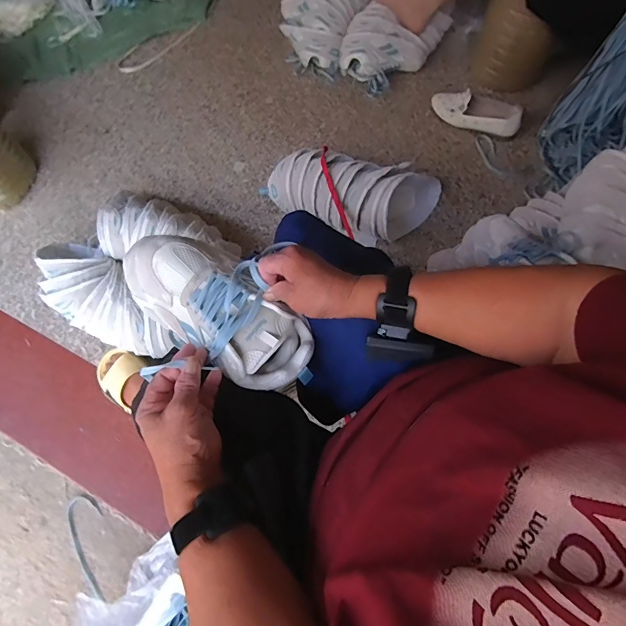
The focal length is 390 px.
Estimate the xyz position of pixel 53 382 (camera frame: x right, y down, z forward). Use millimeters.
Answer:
(-582, 155, 876)

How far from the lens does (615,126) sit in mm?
933

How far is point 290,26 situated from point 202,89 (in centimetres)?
30.8

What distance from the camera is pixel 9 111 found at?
1154 mm

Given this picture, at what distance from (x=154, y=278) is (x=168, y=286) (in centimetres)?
1.9

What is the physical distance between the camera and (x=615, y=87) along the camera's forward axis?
2.836 ft

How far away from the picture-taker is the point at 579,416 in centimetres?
21.3

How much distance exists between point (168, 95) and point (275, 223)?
549 millimetres

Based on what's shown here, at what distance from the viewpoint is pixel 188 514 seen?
0.322m

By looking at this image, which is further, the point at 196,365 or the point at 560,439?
the point at 196,365

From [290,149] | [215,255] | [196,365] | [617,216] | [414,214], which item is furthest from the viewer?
[290,149]

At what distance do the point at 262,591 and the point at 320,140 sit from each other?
41.38 inches

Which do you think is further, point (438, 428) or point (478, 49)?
point (478, 49)

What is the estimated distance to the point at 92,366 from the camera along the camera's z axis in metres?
0.892

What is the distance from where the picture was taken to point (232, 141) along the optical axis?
1.095 meters

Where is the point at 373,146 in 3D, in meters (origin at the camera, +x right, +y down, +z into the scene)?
(0.164, -0.454, 1.065)

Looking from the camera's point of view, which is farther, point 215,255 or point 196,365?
point 215,255

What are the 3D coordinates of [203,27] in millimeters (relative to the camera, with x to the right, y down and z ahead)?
(-348, -909, 1244)

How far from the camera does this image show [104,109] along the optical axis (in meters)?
1.132

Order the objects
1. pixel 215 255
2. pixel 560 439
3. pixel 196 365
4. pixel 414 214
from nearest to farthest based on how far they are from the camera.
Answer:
pixel 560 439
pixel 196 365
pixel 215 255
pixel 414 214

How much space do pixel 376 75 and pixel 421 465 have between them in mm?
1113

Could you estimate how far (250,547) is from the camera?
0.318m

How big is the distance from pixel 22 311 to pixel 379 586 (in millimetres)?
1027
